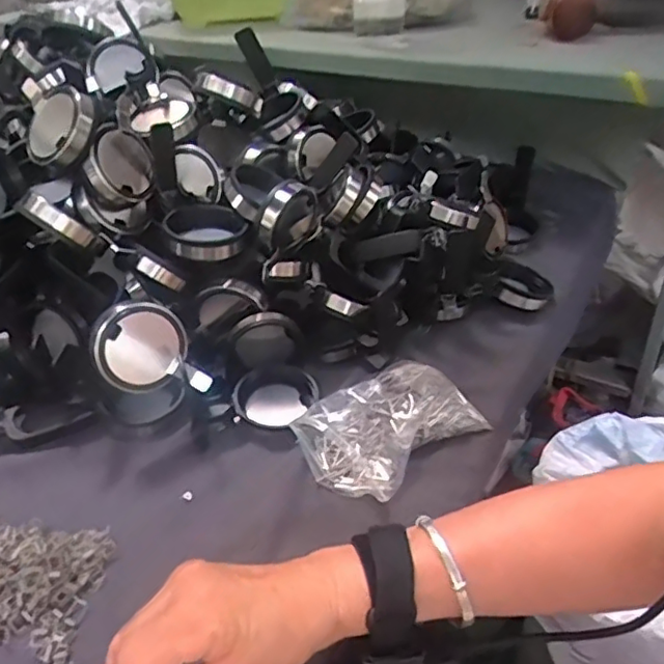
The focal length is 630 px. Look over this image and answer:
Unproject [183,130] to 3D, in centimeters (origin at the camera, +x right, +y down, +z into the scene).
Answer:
(-14.3, -19.3, 60.3)

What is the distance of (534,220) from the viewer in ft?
2.504

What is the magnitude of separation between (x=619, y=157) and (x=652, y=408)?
1.524 ft

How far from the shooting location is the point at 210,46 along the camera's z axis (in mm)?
816

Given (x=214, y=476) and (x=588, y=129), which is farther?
(x=588, y=129)

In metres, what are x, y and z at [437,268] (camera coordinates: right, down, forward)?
(0.099, -0.060, 0.593)

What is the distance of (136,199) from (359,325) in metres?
0.236

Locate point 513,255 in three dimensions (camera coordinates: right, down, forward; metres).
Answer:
(0.210, -0.089, 0.732)

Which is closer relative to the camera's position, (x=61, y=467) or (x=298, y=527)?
(x=298, y=527)

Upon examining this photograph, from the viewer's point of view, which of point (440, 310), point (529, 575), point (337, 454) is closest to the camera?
point (529, 575)

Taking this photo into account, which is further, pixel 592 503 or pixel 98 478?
pixel 98 478

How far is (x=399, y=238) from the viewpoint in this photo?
23.11 inches

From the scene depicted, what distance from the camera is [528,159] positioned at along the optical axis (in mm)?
760

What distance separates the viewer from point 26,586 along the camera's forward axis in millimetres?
419

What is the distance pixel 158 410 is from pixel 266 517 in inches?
6.03

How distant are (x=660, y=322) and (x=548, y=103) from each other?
44.1cm

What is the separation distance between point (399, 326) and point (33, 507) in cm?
35.0

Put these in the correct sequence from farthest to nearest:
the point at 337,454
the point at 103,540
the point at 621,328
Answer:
the point at 621,328
the point at 337,454
the point at 103,540

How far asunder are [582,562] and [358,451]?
0.195 metres

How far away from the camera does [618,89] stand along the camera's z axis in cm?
68.1

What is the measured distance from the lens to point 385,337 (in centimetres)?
59.5

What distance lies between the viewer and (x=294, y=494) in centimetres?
47.4

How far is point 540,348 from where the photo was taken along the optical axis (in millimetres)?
643
